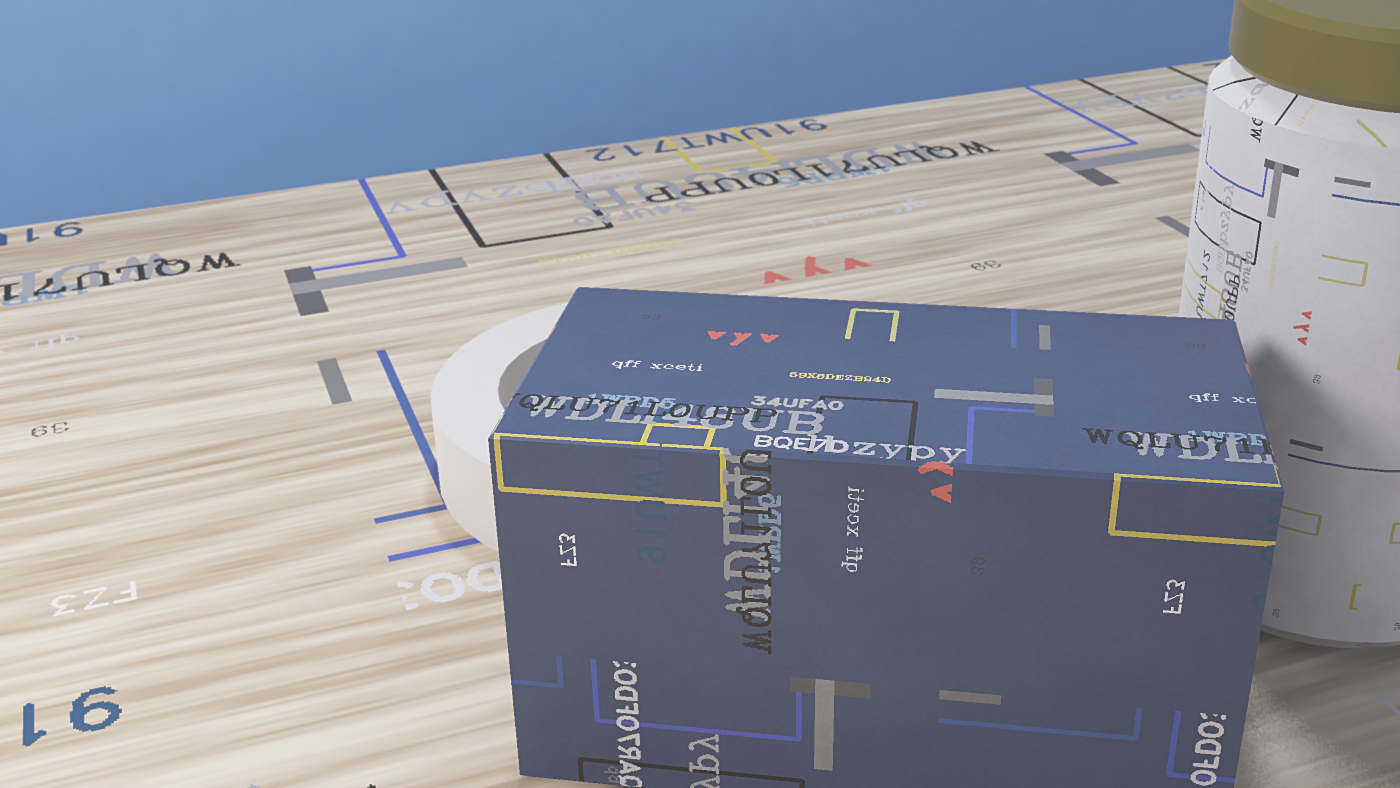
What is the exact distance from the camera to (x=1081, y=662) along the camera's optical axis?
27.8 cm

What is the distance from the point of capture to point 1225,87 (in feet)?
1.043

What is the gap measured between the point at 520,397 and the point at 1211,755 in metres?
0.138

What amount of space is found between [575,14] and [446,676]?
0.443 meters

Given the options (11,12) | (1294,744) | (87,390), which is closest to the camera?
(1294,744)

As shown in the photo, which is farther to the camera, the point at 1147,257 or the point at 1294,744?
the point at 1147,257

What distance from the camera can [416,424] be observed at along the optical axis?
442 mm

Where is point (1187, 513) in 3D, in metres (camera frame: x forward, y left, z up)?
(0.261, -0.079, -0.019)

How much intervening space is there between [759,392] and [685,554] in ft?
0.106

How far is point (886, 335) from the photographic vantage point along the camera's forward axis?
1.013ft

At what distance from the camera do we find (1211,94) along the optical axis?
0.323 m

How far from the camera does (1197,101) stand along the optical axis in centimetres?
68.3

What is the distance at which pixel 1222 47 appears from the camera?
2.795 feet

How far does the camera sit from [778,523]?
0.276 metres

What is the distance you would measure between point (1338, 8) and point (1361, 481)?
9.2 centimetres

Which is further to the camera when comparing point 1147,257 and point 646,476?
point 1147,257

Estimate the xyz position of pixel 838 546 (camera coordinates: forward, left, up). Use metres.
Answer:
(0.276, -0.024, -0.026)
